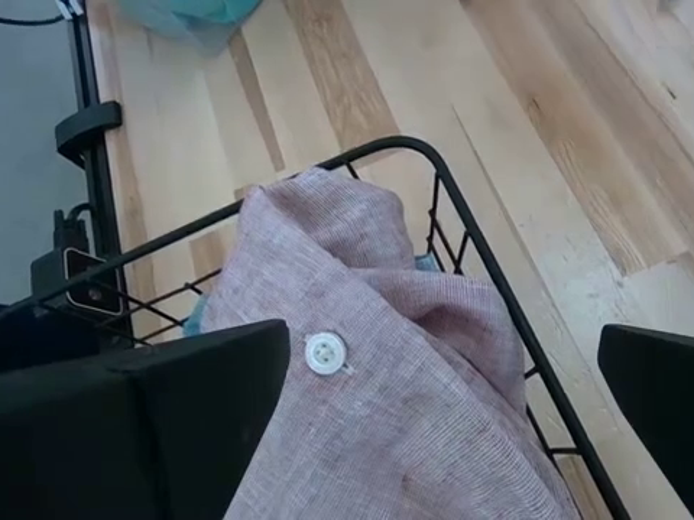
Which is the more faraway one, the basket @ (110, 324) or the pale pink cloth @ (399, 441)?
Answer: the basket
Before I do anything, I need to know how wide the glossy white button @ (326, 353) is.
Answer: about 13 millimeters
